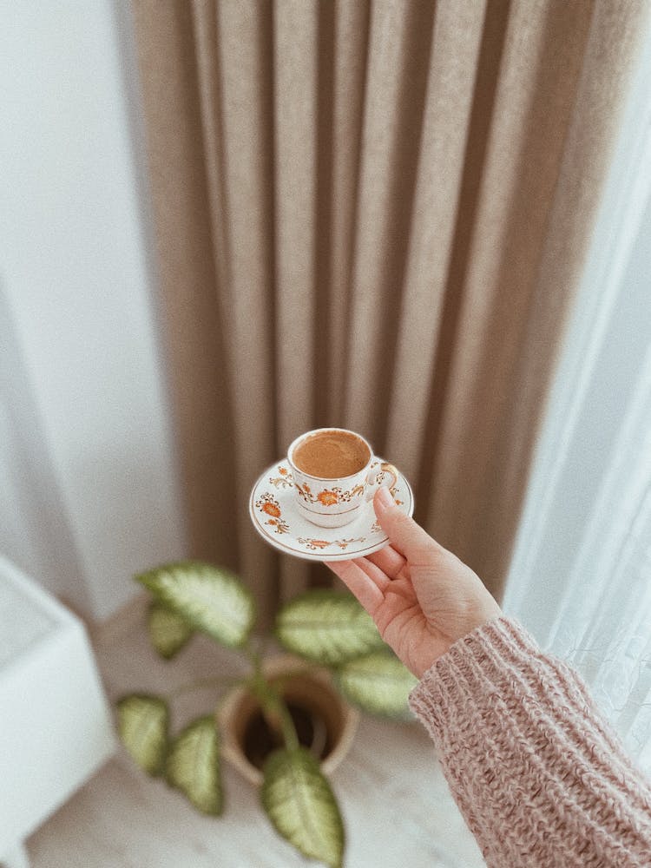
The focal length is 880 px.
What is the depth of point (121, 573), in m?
1.229
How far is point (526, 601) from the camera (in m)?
0.804
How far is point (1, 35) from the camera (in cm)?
80.6
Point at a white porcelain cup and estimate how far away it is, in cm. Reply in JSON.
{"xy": [338, 489], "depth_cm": 63.9}
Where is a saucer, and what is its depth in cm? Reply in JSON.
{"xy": [309, 535], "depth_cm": 65.8}
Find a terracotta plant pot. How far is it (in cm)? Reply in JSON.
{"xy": [306, 709], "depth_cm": 108.3}
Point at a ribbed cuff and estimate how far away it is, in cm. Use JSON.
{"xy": [471, 666], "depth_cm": 62.2}
